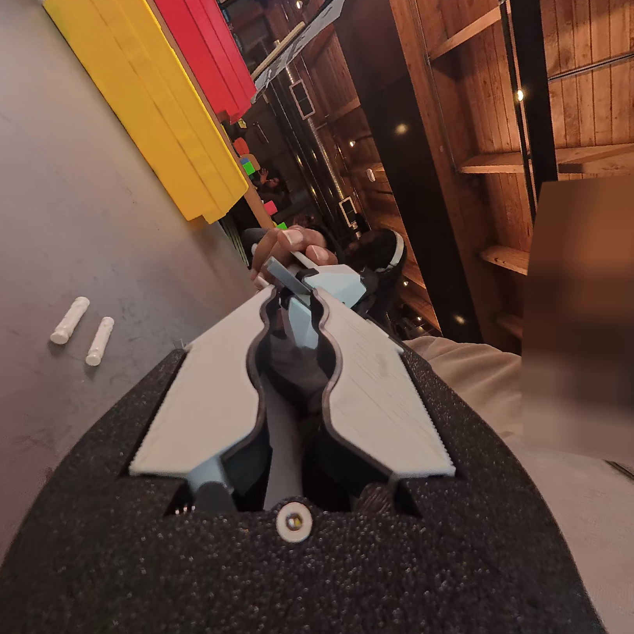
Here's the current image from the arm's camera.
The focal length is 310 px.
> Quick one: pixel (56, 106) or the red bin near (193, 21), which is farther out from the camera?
The red bin near (193, 21)
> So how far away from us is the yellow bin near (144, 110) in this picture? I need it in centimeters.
38.9 cm
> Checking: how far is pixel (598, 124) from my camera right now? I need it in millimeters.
2688 mm
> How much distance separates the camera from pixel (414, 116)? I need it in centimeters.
376.6 cm
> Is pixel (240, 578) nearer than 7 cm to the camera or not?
Yes
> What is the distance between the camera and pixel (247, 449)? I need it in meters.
0.068 m
